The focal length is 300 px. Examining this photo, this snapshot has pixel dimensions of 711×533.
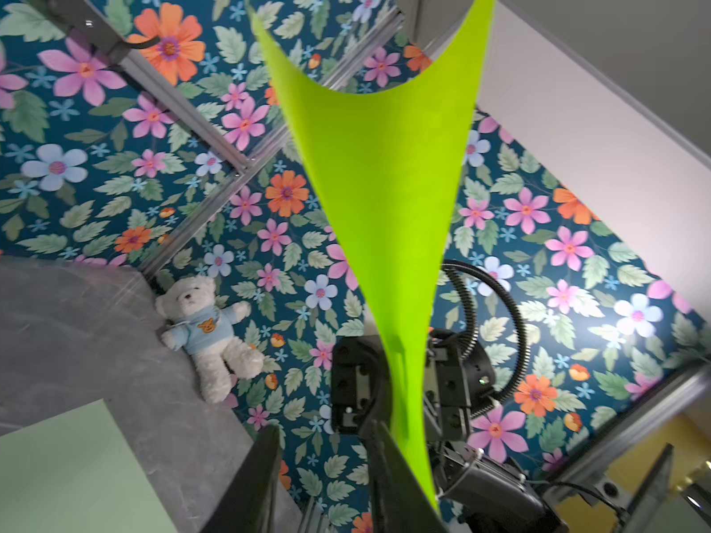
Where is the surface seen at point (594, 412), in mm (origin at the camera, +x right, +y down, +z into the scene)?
(528, 306, 715)

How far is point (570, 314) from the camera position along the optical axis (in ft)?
2.401

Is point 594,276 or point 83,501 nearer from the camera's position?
point 83,501

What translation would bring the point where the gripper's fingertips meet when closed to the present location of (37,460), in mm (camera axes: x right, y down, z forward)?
(-400, 183, 249)

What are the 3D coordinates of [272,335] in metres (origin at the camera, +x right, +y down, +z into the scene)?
(-0.232, 0.177, 0.799)

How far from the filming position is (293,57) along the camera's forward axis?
2.104 feet

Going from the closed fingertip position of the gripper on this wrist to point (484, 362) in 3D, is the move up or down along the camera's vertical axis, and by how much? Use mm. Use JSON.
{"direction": "down", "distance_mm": 43}

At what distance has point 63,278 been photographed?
546mm

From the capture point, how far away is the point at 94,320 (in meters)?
0.548

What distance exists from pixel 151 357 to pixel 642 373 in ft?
3.529

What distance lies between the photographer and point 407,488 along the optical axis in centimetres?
6.9

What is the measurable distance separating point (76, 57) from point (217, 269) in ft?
1.736

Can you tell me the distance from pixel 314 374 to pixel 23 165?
0.687 metres

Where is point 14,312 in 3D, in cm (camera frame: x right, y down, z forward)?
(-55.0, 6.9, 42.8)

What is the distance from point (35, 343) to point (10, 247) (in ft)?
0.653

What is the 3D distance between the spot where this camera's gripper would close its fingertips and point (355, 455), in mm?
781

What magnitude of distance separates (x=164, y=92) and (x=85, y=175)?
0.215 m

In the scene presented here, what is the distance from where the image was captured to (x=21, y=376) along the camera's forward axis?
383 millimetres

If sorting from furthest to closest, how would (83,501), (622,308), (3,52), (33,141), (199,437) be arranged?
1. (622,308)
2. (199,437)
3. (33,141)
4. (83,501)
5. (3,52)

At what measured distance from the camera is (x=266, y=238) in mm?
810

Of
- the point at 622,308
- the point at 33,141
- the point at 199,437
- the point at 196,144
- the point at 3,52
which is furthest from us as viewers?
the point at 622,308

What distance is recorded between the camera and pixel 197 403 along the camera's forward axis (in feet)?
2.091

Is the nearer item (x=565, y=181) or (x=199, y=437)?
(x=199, y=437)

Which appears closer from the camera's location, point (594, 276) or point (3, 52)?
point (3, 52)

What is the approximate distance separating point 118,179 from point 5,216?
7.03 inches

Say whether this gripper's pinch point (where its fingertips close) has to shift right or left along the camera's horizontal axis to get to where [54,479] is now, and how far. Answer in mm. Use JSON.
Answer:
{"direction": "left", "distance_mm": 380}

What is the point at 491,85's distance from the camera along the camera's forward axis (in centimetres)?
79.7
